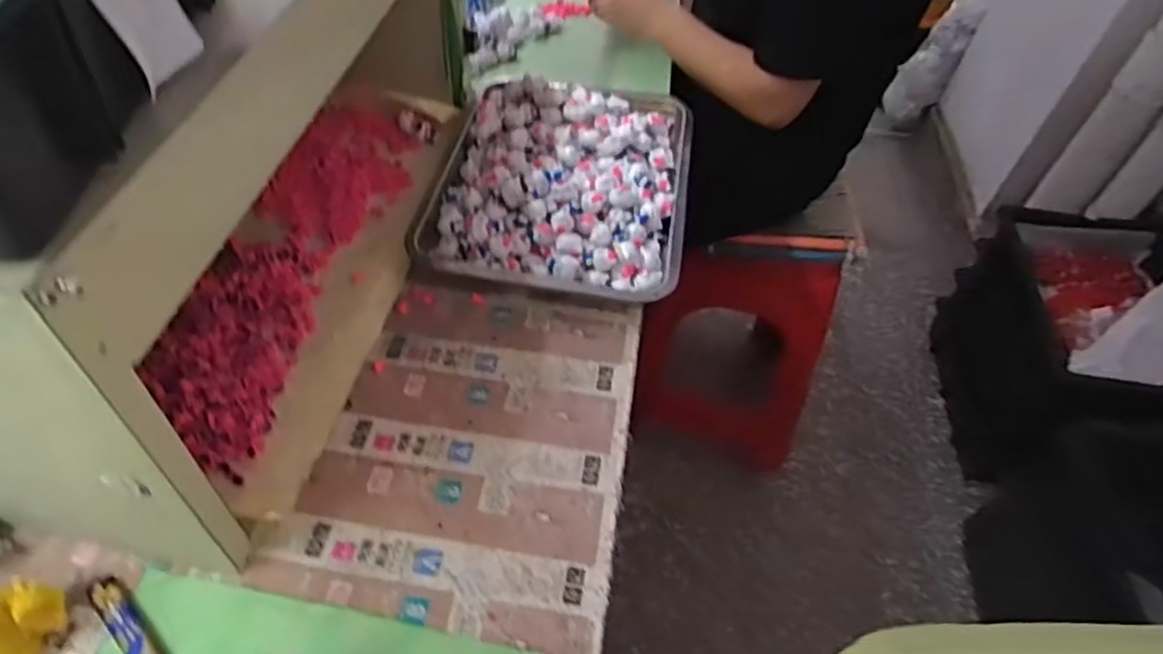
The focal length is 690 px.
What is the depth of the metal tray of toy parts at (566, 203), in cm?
73.2
